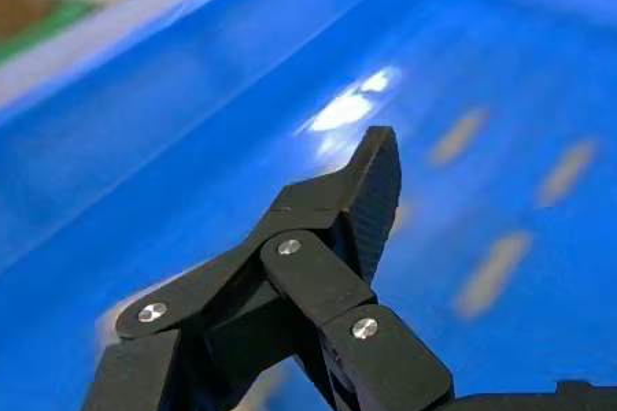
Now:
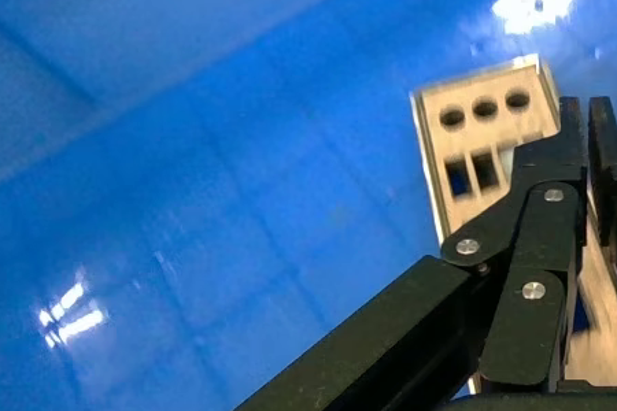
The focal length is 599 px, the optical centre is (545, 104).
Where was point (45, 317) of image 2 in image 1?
out of view
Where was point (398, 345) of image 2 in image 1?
on the gripper
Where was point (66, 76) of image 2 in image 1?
out of view
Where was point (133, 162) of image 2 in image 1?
out of view
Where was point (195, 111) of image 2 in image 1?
out of view
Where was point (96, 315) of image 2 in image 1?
out of view
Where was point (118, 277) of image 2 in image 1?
out of view
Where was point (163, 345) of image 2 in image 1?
out of view
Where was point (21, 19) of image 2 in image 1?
out of view
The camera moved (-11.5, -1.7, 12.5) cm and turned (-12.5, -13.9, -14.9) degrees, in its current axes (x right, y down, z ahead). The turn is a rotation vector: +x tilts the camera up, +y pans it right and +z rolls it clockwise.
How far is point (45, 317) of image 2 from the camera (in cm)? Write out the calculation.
Match in image 1: out of view, so can't triangulate
Depth by eye: about 20.3 cm
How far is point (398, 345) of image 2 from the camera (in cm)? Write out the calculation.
Match in image 1: it moves with the camera, so can't triangulate
Depth by eye: about 8.4 cm
